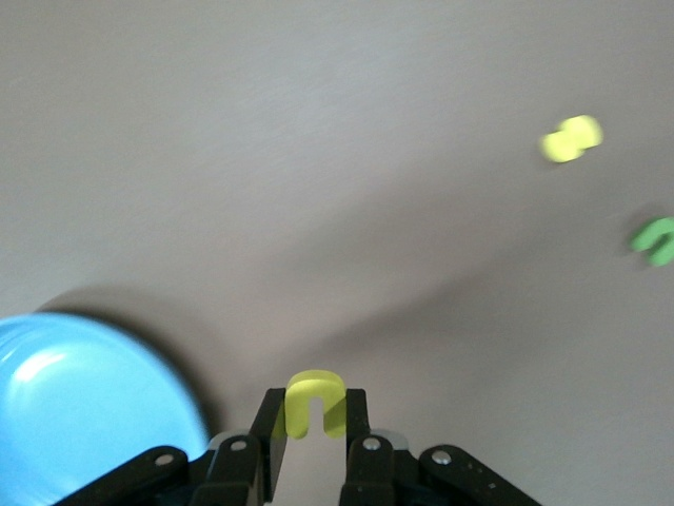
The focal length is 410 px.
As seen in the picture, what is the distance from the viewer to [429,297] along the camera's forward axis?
0.255 m

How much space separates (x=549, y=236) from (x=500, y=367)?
0.088 metres

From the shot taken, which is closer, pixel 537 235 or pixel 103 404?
pixel 537 235

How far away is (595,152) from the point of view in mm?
226

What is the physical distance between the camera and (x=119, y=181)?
25.7cm

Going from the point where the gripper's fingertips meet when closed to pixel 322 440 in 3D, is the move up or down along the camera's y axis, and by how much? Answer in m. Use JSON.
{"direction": "down", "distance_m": 0.067}

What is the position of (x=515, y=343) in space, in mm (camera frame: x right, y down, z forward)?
(111, 54, 258)

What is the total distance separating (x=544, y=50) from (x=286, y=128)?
0.147 m

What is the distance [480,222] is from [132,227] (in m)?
0.219

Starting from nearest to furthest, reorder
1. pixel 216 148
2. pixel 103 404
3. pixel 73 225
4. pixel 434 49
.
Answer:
pixel 434 49, pixel 216 148, pixel 73 225, pixel 103 404

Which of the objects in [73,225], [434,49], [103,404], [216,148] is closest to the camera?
[434,49]

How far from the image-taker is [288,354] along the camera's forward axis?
0.275 metres

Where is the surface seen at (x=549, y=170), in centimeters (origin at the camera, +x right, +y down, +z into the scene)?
(11.9, -5.0, 23.1)

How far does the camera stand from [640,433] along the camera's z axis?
0.870 ft

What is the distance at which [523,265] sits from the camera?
0.245m

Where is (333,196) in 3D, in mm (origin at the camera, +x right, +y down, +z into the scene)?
(-4, -37, 246)

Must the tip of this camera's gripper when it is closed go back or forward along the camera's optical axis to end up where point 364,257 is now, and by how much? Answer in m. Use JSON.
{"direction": "forward", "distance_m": 0.089}

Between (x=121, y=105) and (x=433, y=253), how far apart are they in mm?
209

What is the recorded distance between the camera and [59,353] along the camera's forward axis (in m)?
0.285

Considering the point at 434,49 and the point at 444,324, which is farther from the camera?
the point at 444,324

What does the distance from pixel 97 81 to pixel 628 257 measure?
33.3 centimetres

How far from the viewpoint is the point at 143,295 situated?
274mm

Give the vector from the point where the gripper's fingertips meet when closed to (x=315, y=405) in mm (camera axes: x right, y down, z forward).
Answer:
(-6, 34, 102)

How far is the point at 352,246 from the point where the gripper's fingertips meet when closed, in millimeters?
113

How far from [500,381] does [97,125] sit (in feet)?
0.990

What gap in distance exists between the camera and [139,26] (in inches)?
9.17

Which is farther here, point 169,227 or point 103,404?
point 103,404
